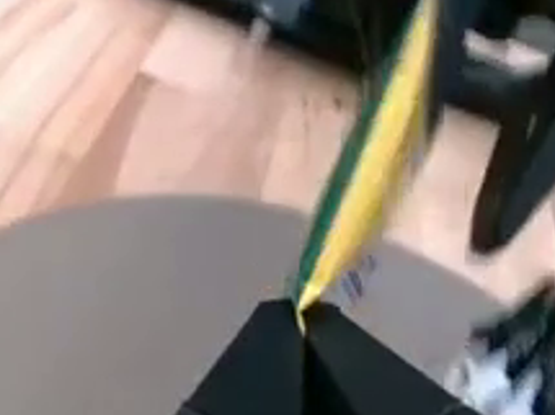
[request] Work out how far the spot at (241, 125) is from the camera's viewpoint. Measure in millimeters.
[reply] 500 mm
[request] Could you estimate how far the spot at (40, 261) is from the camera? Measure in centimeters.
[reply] 35.1 cm
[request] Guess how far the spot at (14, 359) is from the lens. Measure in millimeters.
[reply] 308 mm
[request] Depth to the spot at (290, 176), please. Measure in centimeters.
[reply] 47.6 cm
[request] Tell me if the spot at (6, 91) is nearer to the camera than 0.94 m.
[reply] yep
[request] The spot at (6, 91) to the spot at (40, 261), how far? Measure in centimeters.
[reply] 13.2 cm
